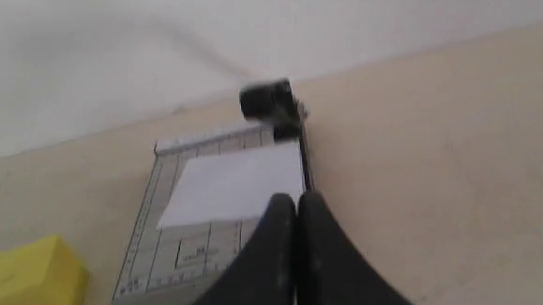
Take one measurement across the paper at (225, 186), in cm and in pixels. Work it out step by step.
True size ≈ 13.6 cm
Opposite edges: (171, 196), (302, 174)
Size in pixels = √((302 - 171)² + (196 - 174)²) = 133 px
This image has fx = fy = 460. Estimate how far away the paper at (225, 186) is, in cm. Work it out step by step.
Depth = focal length · true size / size in pixels = 460 · 13.6 / 133 = 47.0 cm
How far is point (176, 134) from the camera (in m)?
0.650
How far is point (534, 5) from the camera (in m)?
0.637
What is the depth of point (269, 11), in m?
0.624
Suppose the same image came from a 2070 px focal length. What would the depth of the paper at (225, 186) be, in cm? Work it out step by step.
Depth = focal length · true size / size in pixels = 2070 · 13.6 / 133 = 211.7 cm
